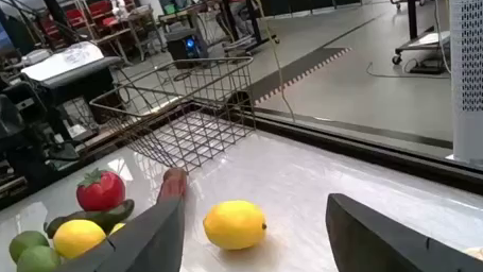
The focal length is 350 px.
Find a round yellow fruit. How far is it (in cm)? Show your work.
Location: (235, 225)
Endpoints: (204, 225), (265, 225)
Apparent span = 265 - 204 = 61 px
Physical span ≈ 6.5 cm
Distance from the camera = focal length × physical span / apparent span = 350 × 6.5 / 61 = 37.3 cm
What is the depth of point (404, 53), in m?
2.970
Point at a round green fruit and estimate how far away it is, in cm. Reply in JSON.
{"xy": [30, 239], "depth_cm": 44.9}
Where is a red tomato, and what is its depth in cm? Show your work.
Location: (100, 192)
Endpoints: (76, 190), (124, 190)
Apparent span = 124 - 76 = 48 px
Physical span ≈ 6.6 cm
Distance from the camera = focal length × physical span / apparent span = 350 × 6.6 / 48 = 48.1 cm
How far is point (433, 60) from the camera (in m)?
2.708
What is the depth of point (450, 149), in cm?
170.1
